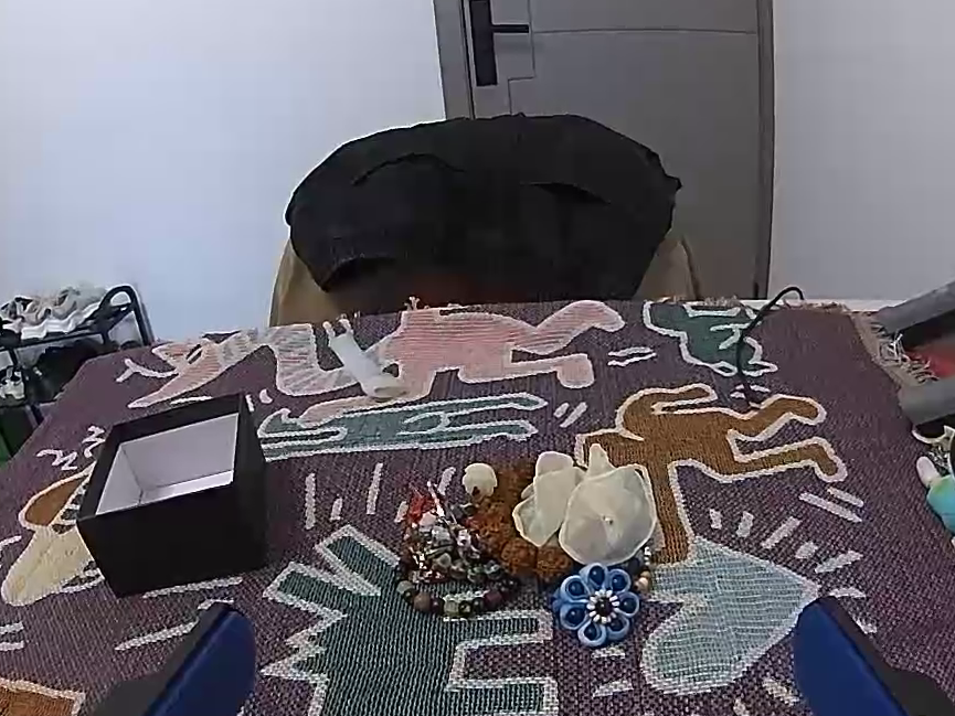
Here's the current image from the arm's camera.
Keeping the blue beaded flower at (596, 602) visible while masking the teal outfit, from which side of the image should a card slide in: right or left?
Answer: right
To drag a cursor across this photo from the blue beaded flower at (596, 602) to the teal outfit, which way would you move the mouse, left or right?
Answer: right
